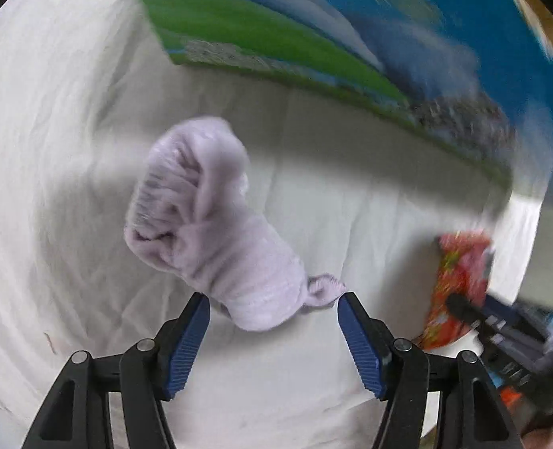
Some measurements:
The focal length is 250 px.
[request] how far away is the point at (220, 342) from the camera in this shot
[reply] 104 millimetres
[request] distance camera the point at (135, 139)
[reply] 91 millimetres
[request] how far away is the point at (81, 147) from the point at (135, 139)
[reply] 28 millimetres
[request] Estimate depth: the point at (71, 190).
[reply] 82 millimetres
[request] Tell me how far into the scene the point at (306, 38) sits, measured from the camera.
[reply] 71 millimetres
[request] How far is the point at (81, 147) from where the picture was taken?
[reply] 80 millimetres
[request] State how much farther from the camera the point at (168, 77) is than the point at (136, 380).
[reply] 44 millimetres
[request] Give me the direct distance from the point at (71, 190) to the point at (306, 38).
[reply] 117 millimetres
